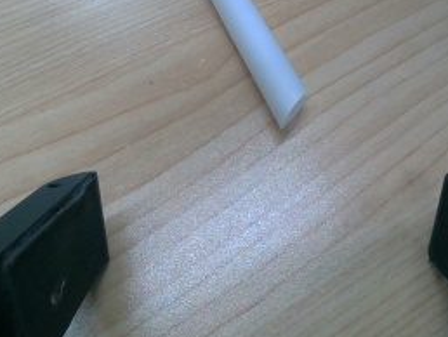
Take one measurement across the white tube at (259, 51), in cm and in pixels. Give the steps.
Actual span ≈ 1.2 cm
Opposite edges: (244, 60), (277, 41)
Span in the image = √((277 - 244)² + (60 - 41)²) = 38 px
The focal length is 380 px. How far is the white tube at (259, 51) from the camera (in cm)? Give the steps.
Depth = focal length · actual span / span in the image = 380 · 1.2 / 38 = 12.0 cm
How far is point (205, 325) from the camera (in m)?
0.09
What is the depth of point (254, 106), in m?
0.12
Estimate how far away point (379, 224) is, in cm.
10.5
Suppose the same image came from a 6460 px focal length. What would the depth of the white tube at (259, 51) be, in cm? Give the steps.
Depth = focal length · actual span / span in the image = 6460 · 1.2 / 38 = 204.0 cm
